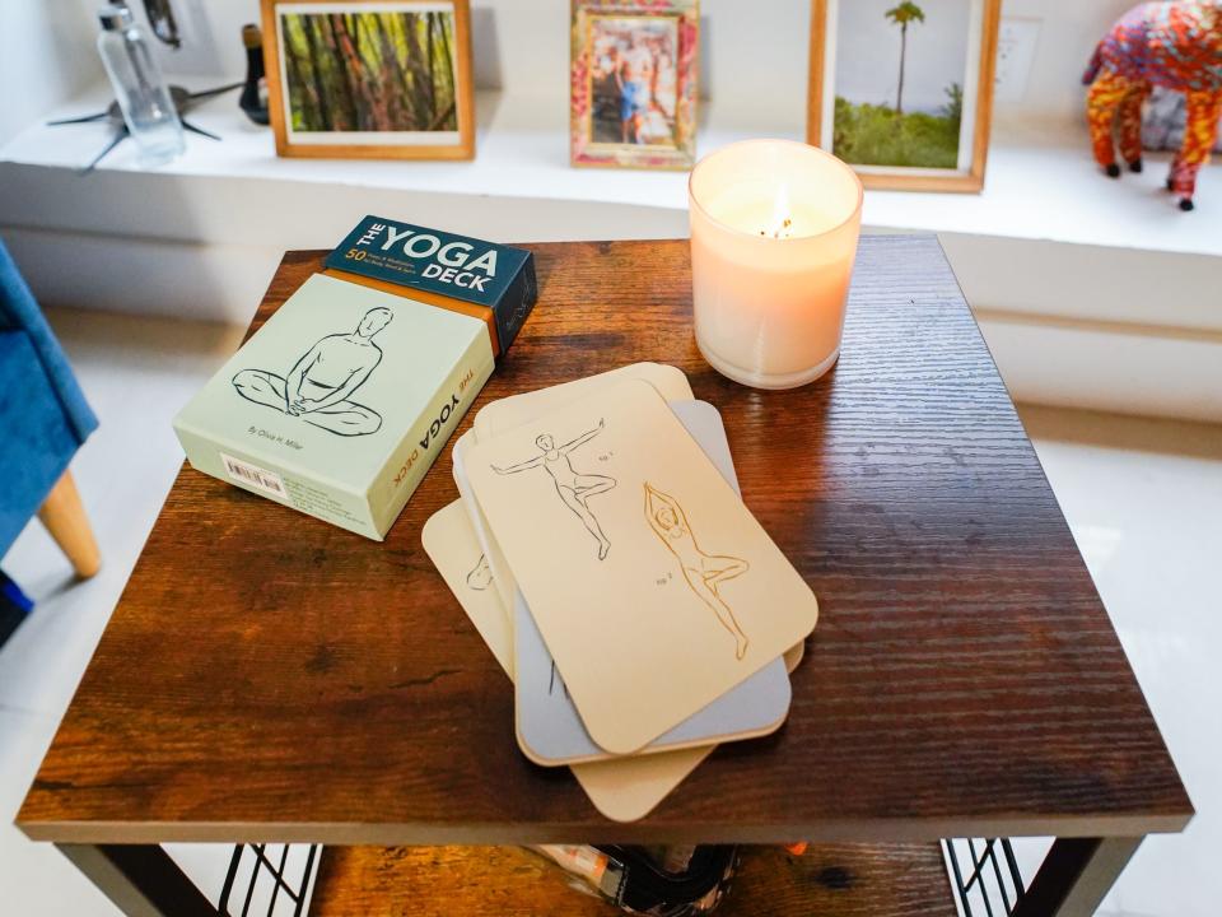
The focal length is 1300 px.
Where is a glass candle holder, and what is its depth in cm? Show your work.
Position in the image: (772, 260)
Edges: (766, 387), (777, 140)
Size in the image = √((777 - 766)² + (387 - 140)²) = 247 px
Real size ≈ 9.9 cm
Depth = focal length · real size / size in the image = 1300 · 9.9 / 247 = 52.1 cm
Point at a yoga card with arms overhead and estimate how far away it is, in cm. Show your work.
Position in the image: (637, 562)
Edges: (542, 417), (721, 694)
Size in the image = √((721 - 542)² + (694 - 417)²) = 330 px
Real size ≈ 11.9 cm
Depth = focal length · real size / size in the image = 1300 · 11.9 / 330 = 46.9 cm
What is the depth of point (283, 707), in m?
0.443
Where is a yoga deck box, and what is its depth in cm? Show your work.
Position in the image: (340, 401)
Edges: (192, 462), (490, 338)
Size in the image = √((490 - 192)² + (462 - 338)²) = 323 px
Real size ≈ 12.6 cm
Depth = focal length · real size / size in the image = 1300 · 12.6 / 323 = 50.7 cm
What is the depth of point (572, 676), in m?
0.437
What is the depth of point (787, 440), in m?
0.516
